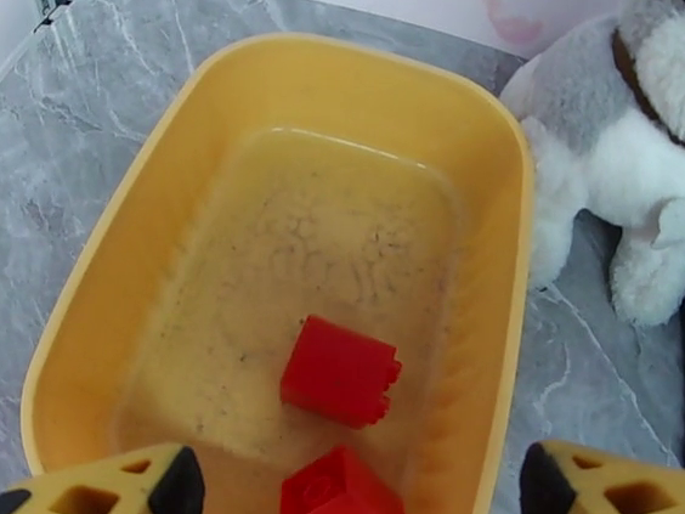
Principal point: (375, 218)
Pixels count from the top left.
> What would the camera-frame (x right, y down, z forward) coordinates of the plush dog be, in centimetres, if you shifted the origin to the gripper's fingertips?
(11.2, -9.0, 6.4)
